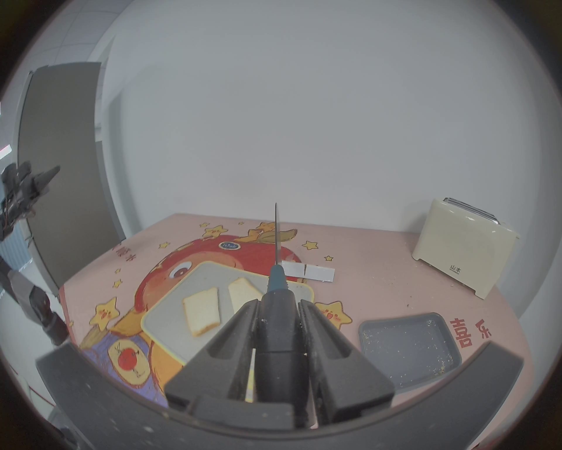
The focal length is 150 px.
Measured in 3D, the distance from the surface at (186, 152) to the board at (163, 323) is 23in.
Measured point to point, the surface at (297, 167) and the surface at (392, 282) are 15in apart.
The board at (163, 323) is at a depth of 7in.
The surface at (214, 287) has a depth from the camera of 10in.
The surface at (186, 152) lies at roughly 20in from the camera.
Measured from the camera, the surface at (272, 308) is 3in away.
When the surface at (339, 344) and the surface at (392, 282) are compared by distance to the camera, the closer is the surface at (339, 344).
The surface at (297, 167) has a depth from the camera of 17in.
